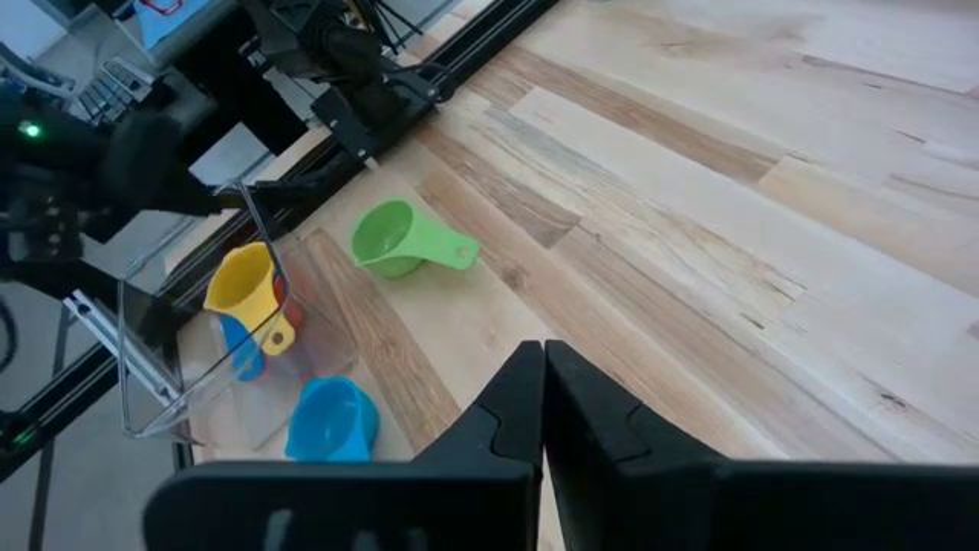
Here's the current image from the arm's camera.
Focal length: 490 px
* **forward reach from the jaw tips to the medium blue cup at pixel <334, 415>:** 23 cm.
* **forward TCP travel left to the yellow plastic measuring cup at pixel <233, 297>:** 34 cm.
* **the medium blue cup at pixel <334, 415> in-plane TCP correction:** 14 cm to the left; 18 cm down.
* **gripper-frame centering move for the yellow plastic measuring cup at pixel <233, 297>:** 27 cm to the left; 13 cm down.
